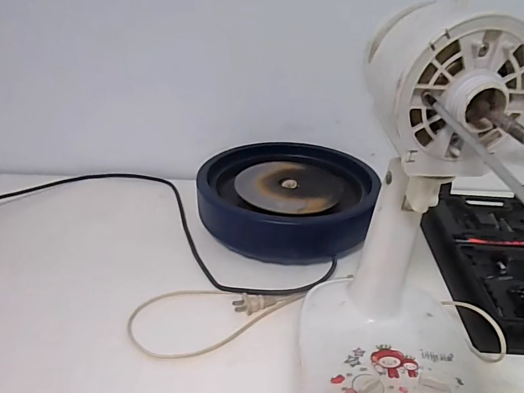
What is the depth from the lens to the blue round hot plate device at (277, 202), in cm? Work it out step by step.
Edge pixels: (197, 202), (376, 202)
Physical size across the view ~ 31.6 cm
Size in pixels = 376 - 197 = 179 px
Focal length ~ 400 px
Depth = focal length * physical size / size in pixels = 400 * 31.6 / 179 = 70.6 cm
